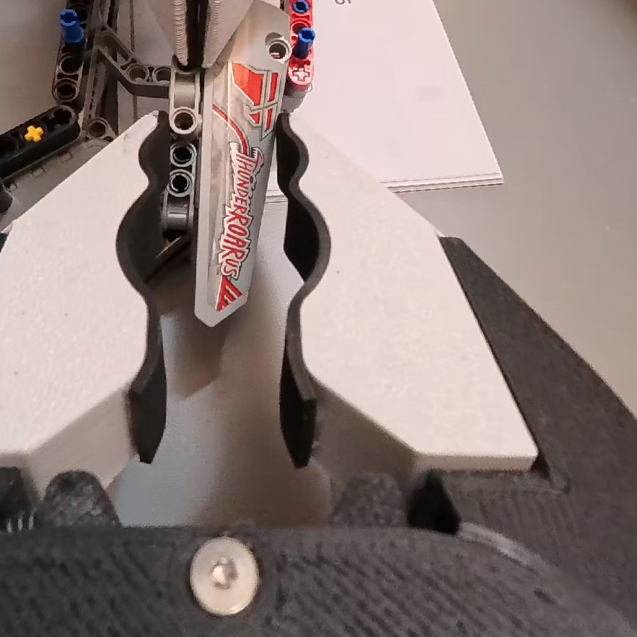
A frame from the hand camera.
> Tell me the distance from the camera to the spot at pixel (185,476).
About 0.159 m.
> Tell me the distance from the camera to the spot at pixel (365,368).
About 0.078 m.
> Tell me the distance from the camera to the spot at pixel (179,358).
About 0.166 m.
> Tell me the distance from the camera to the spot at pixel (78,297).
About 0.079 m.
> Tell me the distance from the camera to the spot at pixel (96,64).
About 0.146 m.
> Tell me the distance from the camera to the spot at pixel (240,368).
About 0.169 m.
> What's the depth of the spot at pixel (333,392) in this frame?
Depth: 0.075 m.
